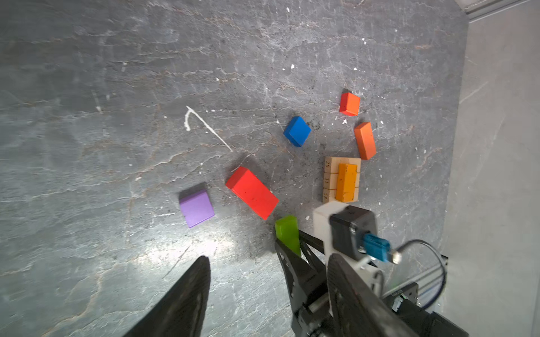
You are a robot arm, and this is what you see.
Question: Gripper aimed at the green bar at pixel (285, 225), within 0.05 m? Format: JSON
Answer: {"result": false}

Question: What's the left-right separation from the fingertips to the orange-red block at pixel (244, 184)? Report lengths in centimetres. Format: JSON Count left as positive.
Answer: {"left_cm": 2.7}

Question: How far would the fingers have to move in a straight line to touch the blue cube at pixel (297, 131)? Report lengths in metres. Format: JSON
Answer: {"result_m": 0.196}

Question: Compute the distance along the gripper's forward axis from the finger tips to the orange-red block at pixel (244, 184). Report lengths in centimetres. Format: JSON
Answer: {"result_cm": 12.2}

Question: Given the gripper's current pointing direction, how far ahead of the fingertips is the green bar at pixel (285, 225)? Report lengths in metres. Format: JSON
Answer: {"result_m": 0.131}

